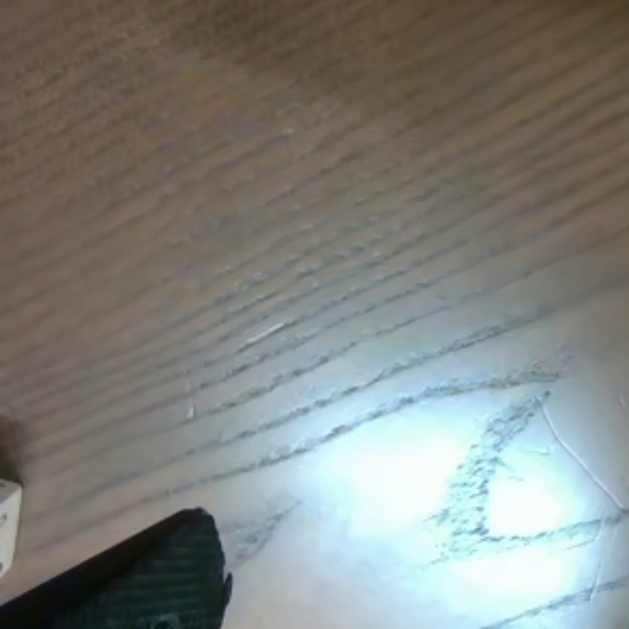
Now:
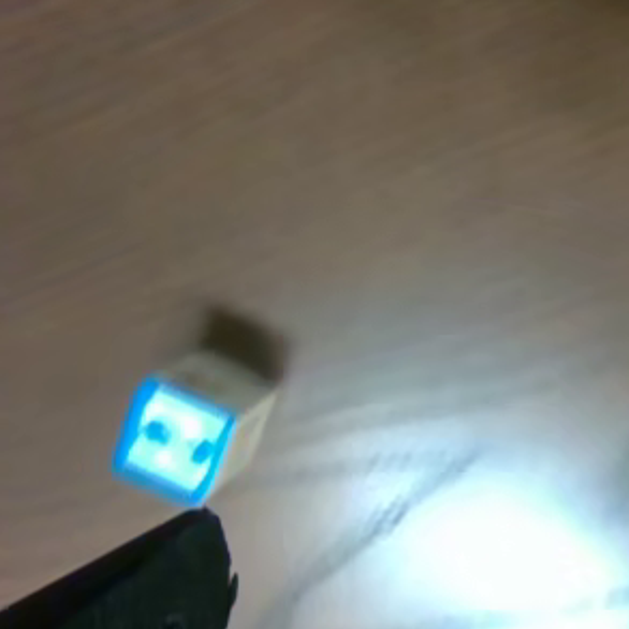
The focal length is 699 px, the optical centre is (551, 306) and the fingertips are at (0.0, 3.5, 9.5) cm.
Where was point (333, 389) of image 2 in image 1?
[90, 468]
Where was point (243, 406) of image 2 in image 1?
out of view
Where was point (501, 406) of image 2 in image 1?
[296, 453]
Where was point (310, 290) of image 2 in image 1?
[29, 363]
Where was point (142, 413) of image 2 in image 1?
out of view
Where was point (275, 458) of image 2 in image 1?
[40, 558]
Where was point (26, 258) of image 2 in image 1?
out of view
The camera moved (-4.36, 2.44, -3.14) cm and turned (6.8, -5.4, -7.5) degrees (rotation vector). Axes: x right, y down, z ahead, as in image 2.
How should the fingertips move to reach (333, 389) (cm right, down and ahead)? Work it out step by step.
Match in image 1: (90, 468)
Lens distortion: small
With the camera's turn undone = (90, 468) rotated by (-6.8, 5.4, 7.5) degrees = (146, 489)
Disparity in x = 146 − 333 = -187 px
Pixels from centre = 146 − 551 = -405 px
Depth = (focal length × move right − pixels from centre × move ahead) ÷ disparity = (699 × (-4.36) − (-405) × (-3.14)) ÷ (-187) = (-3047.64 − 1271.7) ÷ (-187) = -4319.34 ÷ (-187) = 23.1 cm
Right of the camera = (x − centre x) × depth ÷ focal length = (333 − 551) × 23.1 ÷ 699 = -7.2 cm
Down from the camera = (y − centre y) × depth ÷ focal length = (389 − 306) × 23.1 ÷ 699 = 2.7 cm
Offset = (right, down, depth) − fingertips = (-7.2, 2.7, 23.1) − (0.0, 3.5, 9.5) = (-7.2, -0.8, 13.6) cm
Would the fingertips close on that exact spot? no
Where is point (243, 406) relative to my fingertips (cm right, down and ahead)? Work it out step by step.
Match in image 1: out of view, so can't triangulate
Estimated depth ≈ 20.7 cm
Right of the camera = (x − centre x) × depth ÷ focal length = (243 − 551) × 20.7 ÷ 699 = -9.1 cm
Down from the camera = (y − centre y) × depth ÷ focal length = (406 − 306) × 20.7 ÷ 699 = 3.0 cm
Offset = (right, down, depth) − fingertips = (-9.1, 3.0, 20.7) − (0.0, 3.5, 9.5) = (-9.1, -0.5, 11.2) cm
Would the fingertips close on that exact spot? no
